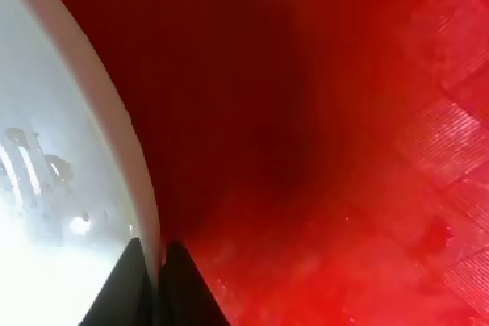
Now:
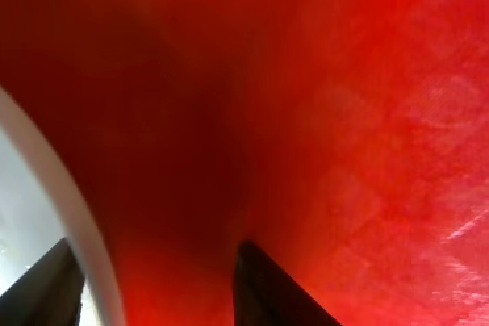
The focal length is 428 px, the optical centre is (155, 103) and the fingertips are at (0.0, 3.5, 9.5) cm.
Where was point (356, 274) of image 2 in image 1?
[462, 137]
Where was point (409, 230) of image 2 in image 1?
out of view
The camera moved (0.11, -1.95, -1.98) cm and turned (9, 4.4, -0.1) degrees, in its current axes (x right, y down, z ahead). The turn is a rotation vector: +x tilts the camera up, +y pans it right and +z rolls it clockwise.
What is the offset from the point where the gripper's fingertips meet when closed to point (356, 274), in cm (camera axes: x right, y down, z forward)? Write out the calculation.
Match in image 1: (462, 137)
Lens distortion: small
Without the rotation = (462, 137) rotated by (-9, -4.4, 0.1) degrees = (421, 203)
Parallax in y = 203 − 274 = -71 px
Pixels from centre = 203 − 103 = 100 px
Depth = (focal length × move down − pixels from centre × move ahead) / parallax = (428 × (-1.95) − 100 × (-1.98)) / (-71) = (-834.6 − (-198)) / (-71) = -636.6 / (-71) = 9.0 cm
Right of the camera = (x − centre x) × depth / focal length = (356 − 155) × 9.0 / 428 = 4.2 cm
Down from the camera = (y − centre y) × depth / focal length = (274 − 103) × 9.0 / 428 = 3.6 cm
From the fingertips = (right, down, depth) − fingertips = (4.2, 3.6, 9.0) − (0.0, 3.5, 9.5) = (4.2, 0.1, -0.5) cm
Between the fingers? maybe
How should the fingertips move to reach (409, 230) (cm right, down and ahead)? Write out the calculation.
Match in image 1: out of view, so can't triangulate
Depth by eye ≈ 8.3 cm
Right of the camera = (x − centre x) × depth / focal length = (409 − 155) × 8.3 / 428 = 4.9 cm
Down from the camera = (y − centre y) × depth / focal length = (230 − 103) × 8.3 / 428 = 2.5 cm
From the fingertips = (right, down, depth) − fingertips = (4.9, 2.5, 8.3) − (0.0, 3.5, 9.5) = (4.9, -1.0, -1.2) cm
Between the fingers? no
